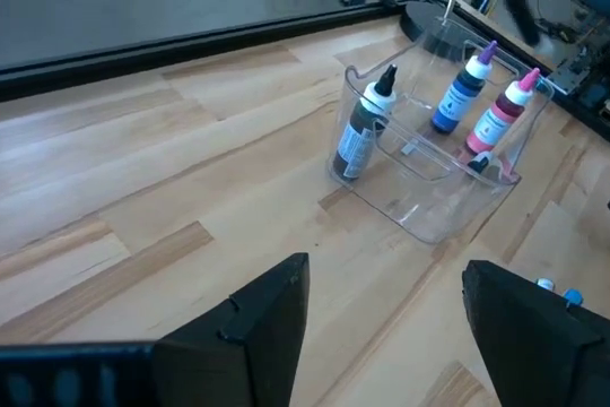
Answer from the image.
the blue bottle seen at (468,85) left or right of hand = right
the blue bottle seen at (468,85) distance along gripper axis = 358mm
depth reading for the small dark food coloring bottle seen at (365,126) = 317mm
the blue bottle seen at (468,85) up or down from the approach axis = up
